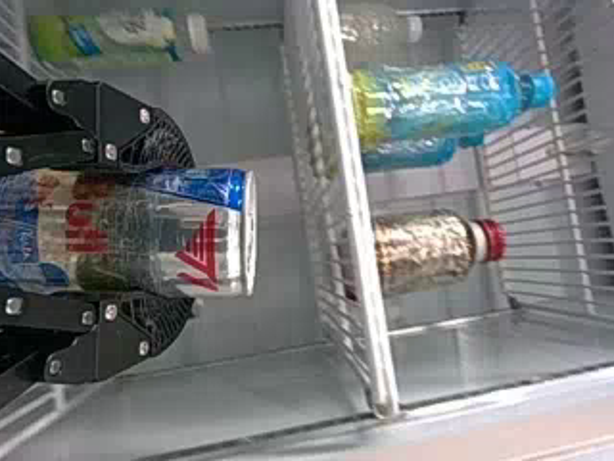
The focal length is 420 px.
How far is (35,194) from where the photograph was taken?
0.16 meters

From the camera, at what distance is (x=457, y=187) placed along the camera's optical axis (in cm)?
62.2

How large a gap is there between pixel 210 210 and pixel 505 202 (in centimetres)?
57.9

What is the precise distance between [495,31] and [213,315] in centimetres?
59.7

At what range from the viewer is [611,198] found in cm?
59.3

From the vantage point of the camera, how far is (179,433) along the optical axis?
341 millimetres

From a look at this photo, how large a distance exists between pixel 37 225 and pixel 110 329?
0.06 metres

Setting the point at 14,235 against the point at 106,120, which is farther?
the point at 14,235

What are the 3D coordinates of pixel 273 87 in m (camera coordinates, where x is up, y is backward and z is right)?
(0.213, -0.621, -0.049)

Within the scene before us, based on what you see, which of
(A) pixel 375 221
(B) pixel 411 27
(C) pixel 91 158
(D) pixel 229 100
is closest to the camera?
(C) pixel 91 158

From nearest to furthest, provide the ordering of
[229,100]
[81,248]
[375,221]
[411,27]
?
[81,248] < [375,221] < [411,27] < [229,100]

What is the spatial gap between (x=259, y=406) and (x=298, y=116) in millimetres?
369

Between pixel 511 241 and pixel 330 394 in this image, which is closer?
pixel 330 394

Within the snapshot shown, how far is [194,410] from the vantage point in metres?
0.39

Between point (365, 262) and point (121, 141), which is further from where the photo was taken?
point (365, 262)

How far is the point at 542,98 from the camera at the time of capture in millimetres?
358

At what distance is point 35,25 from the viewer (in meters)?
0.44

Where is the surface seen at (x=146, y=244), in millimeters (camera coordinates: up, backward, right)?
(-5, -160, -60)

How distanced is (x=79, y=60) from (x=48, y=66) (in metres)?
0.04

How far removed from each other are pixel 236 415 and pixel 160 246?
25.0cm

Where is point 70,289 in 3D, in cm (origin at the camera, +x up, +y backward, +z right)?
(-2.3, -16.5, -9.1)

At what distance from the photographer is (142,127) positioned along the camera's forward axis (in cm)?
15.5

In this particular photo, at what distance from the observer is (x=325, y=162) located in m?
0.44
